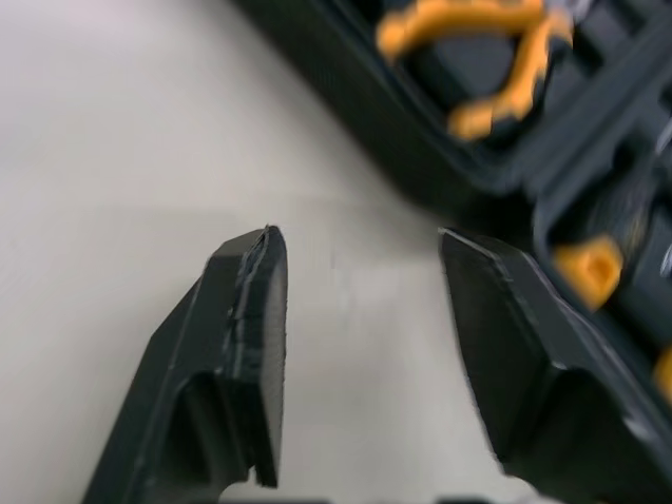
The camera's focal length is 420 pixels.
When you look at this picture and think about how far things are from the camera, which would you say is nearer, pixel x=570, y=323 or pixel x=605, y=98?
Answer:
pixel x=570, y=323
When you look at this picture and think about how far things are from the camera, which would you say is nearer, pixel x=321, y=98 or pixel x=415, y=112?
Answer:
pixel x=415, y=112
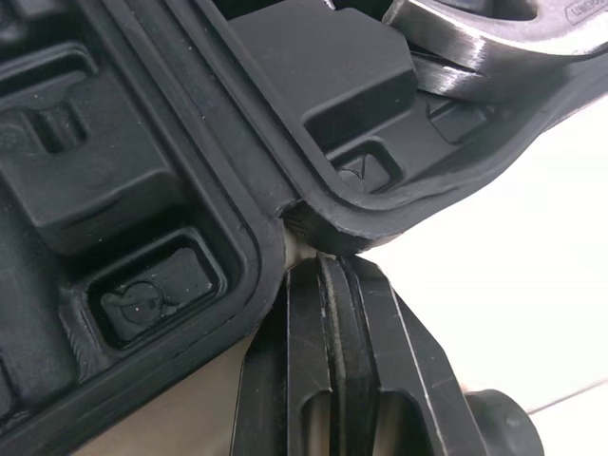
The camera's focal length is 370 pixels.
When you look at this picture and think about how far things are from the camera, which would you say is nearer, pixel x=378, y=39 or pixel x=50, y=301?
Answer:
pixel x=50, y=301
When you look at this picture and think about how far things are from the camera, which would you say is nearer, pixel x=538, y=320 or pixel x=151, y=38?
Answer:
pixel x=151, y=38
